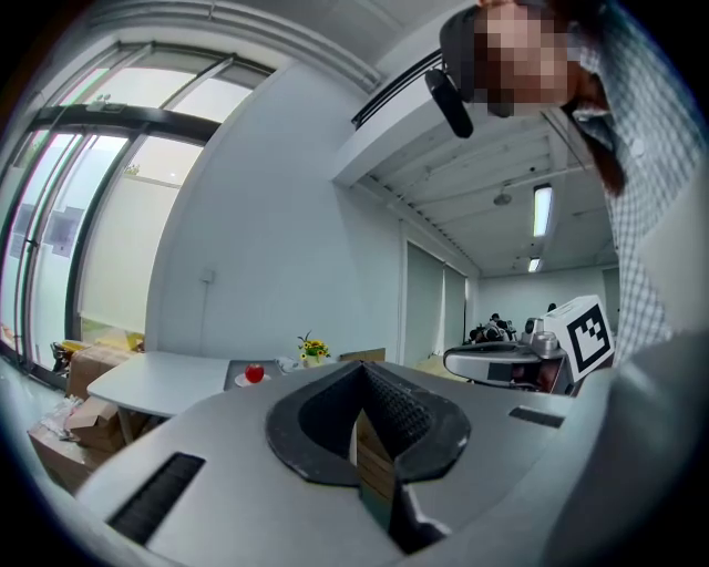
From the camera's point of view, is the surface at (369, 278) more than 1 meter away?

Yes

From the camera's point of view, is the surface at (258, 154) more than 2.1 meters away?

No

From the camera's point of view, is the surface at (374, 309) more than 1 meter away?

Yes

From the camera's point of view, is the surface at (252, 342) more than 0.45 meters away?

Yes

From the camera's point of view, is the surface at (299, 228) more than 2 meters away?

No

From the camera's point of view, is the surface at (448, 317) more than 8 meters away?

No

